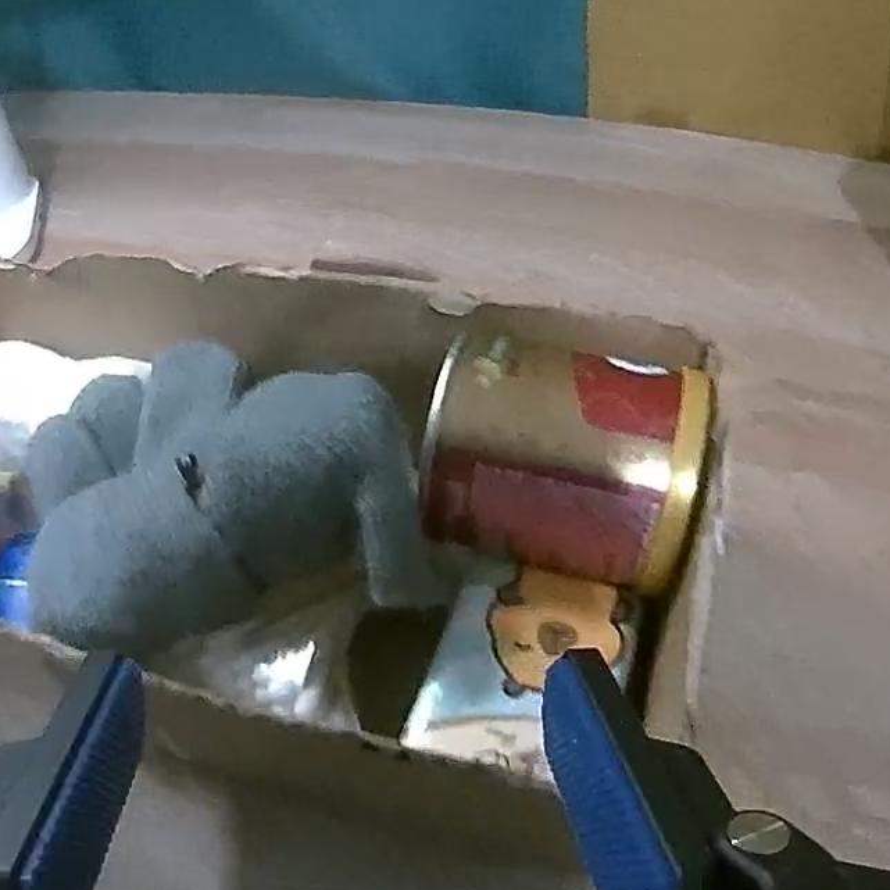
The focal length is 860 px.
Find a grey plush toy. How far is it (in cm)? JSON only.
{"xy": [188, 492], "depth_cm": 19.2}
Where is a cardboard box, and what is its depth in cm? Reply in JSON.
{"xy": [372, 324], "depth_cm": 23.6}
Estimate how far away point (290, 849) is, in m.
0.19
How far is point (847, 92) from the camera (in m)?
0.36
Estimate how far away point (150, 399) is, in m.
0.25
